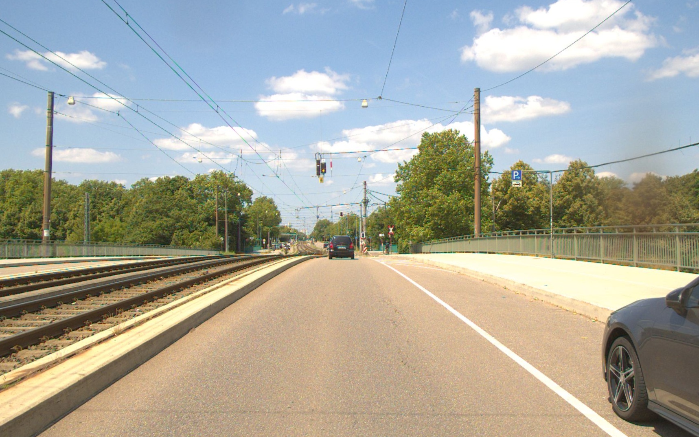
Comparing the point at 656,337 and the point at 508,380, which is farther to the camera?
the point at 508,380

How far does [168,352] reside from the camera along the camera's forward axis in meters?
7.94

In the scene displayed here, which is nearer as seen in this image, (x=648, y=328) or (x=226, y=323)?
(x=648, y=328)

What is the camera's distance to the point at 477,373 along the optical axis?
6.88m

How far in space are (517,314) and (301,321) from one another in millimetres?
3877

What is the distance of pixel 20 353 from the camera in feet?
23.2

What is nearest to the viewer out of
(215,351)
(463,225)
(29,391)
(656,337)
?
(656,337)

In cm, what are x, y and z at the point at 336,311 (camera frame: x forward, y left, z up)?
(1180, 24, -160)

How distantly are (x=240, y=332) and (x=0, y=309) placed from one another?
4.47m

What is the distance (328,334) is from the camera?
30.6 ft

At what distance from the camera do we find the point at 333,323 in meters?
10.3

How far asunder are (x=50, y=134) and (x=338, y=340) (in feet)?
147

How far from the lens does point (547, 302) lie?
13.6 meters

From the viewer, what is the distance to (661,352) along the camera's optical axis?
15.4 ft

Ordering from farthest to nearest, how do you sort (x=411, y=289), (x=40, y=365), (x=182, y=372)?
(x=411, y=289) > (x=182, y=372) > (x=40, y=365)

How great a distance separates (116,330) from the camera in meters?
8.12

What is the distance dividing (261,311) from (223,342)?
10.8ft

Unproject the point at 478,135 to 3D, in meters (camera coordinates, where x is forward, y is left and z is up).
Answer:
(46.97, -9.23, 5.68)

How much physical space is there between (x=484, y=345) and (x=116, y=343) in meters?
4.54

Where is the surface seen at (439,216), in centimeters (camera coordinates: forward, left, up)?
(7430, -1026, 22)

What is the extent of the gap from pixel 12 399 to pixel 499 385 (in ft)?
13.9

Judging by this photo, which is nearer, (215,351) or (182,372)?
(182,372)

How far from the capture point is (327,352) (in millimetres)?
7963
